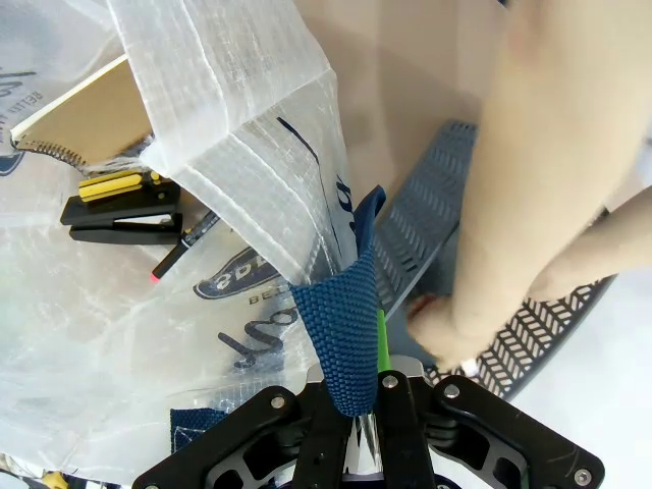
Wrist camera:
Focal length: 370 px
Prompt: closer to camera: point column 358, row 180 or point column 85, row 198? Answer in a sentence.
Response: Pretty sure it's point column 85, row 198.

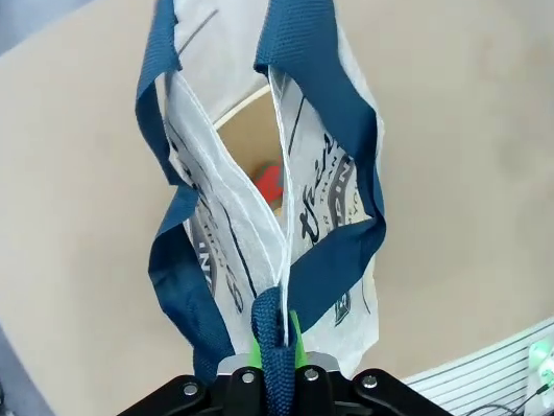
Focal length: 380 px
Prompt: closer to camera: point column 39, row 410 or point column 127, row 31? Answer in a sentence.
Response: Pretty sure it's point column 127, row 31.

